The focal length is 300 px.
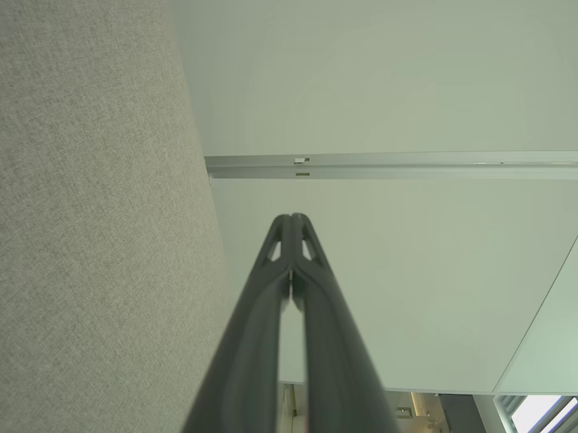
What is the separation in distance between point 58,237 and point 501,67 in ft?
2.253

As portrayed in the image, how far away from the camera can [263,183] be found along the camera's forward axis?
71.2 centimetres

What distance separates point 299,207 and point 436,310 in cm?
52.7

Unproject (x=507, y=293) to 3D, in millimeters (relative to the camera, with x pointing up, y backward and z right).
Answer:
(-218, -832, 616)

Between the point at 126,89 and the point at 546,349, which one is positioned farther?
the point at 546,349

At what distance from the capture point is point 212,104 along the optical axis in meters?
0.601

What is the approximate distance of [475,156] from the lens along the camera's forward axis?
618 mm

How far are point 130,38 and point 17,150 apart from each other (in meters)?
0.136

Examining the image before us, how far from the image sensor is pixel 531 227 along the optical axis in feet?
2.330

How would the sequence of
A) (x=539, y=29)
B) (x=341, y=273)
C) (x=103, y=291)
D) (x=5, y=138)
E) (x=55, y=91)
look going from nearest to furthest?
(x=5, y=138) < (x=55, y=91) < (x=103, y=291) < (x=539, y=29) < (x=341, y=273)

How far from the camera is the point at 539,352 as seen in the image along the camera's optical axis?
0.959 metres

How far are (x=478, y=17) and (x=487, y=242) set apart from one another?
0.514 m

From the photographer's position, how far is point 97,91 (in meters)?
0.186

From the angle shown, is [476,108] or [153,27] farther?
[476,108]

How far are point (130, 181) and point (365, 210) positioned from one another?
0.585 meters

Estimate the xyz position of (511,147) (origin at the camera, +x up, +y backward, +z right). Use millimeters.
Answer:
(143, -598, 456)

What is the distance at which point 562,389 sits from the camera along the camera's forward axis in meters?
1.062

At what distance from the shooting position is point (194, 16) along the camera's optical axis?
512 millimetres

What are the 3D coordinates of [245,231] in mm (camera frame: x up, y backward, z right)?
(-42, -795, -117)

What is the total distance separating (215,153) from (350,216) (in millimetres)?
357

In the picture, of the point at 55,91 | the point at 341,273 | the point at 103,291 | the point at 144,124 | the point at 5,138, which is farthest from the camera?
the point at 341,273

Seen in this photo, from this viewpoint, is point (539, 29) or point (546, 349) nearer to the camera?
point (539, 29)

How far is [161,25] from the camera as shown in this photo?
26.4 cm
